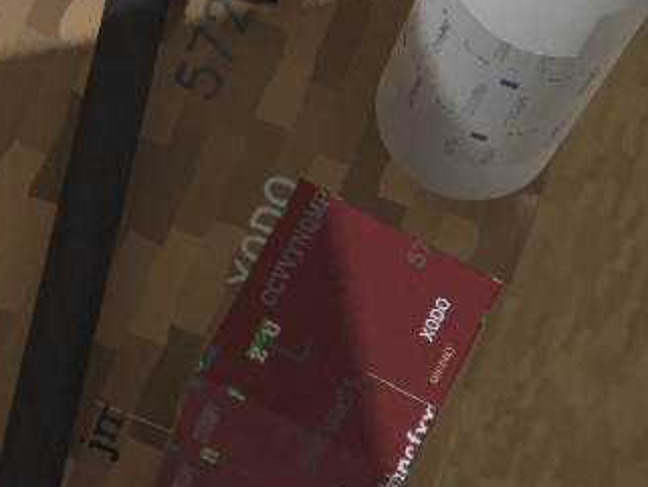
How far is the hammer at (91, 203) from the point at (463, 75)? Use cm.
15.5

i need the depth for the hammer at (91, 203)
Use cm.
96.2

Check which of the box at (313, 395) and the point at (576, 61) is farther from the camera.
point at (576, 61)

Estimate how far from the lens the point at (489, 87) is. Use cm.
90.8

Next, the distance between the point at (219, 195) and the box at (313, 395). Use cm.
26.6

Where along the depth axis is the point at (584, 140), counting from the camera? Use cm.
206.9

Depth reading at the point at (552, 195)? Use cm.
204.9

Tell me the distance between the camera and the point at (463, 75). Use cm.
91.1

